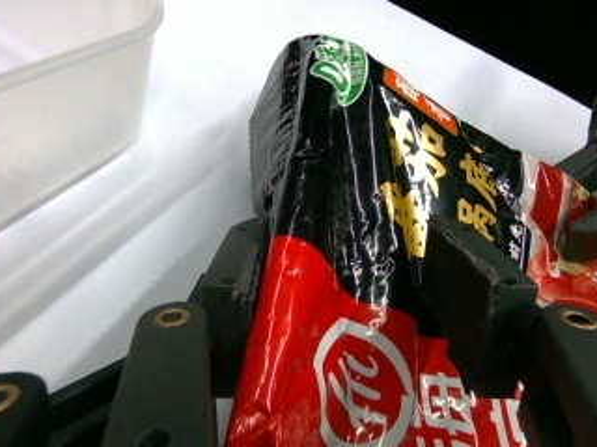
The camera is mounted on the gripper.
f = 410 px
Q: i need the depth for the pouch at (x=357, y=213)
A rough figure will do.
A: 9 centimeters.
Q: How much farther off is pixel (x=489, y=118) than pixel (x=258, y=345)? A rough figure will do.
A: 20 centimeters.
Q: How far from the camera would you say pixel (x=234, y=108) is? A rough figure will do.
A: 20 centimeters.
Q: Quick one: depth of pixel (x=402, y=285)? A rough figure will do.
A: 9 centimeters.
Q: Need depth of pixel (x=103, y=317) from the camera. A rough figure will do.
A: 12 centimeters.
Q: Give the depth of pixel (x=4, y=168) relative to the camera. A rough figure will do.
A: 11 centimeters.
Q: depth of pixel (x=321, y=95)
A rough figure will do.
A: 10 centimeters.
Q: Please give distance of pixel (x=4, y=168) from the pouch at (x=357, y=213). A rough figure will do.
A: 9 centimeters.
